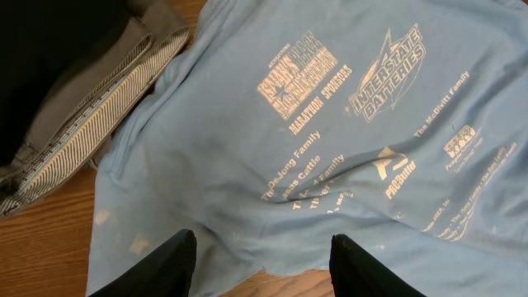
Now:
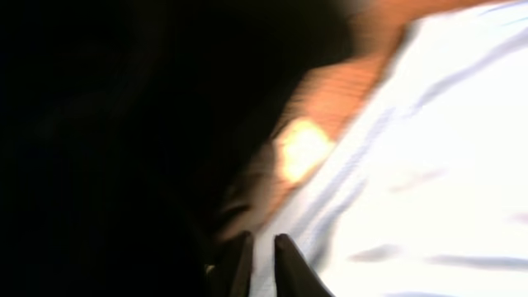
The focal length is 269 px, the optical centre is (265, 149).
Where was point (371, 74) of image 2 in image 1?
out of view
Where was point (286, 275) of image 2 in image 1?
on the gripper
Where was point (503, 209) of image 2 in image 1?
out of view
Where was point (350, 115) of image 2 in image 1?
out of view
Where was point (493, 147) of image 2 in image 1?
out of view
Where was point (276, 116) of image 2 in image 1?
out of view
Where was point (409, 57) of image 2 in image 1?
out of view
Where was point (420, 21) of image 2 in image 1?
out of view
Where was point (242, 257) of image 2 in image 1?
on the gripper
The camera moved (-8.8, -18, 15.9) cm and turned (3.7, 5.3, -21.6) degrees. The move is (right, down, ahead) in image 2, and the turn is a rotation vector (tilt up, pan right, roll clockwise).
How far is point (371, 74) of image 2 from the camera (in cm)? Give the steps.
Same point in image 1: out of view, so can't triangulate
Depth by eye ≈ 13.3 cm
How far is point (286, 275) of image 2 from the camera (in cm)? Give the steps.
Same point in image 1: it moves with the camera, so can't triangulate
Depth by eye ≈ 6.3 cm
